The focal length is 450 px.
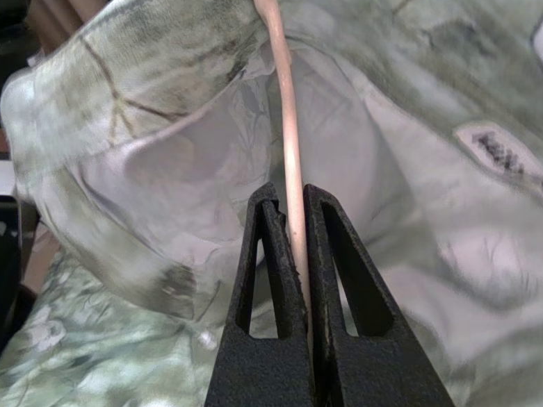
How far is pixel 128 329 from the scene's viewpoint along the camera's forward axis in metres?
0.311

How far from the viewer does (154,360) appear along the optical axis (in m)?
0.282

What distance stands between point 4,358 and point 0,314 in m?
0.072

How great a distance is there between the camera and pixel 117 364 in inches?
11.53

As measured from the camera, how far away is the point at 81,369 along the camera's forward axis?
0.308 meters

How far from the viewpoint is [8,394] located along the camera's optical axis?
0.331 m

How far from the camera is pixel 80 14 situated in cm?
131.7

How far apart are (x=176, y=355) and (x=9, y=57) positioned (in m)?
0.441

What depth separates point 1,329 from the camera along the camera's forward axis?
1.367 ft

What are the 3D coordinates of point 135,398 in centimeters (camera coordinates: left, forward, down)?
(8.3, 26.5, 11.8)

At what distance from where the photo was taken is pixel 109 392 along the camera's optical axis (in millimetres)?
280

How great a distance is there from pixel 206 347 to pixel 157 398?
42 millimetres

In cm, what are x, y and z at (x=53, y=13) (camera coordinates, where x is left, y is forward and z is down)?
(64.0, 130.2, -55.7)

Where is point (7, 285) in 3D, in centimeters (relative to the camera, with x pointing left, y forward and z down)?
(26.4, 43.4, 8.2)

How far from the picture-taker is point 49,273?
1.351 feet
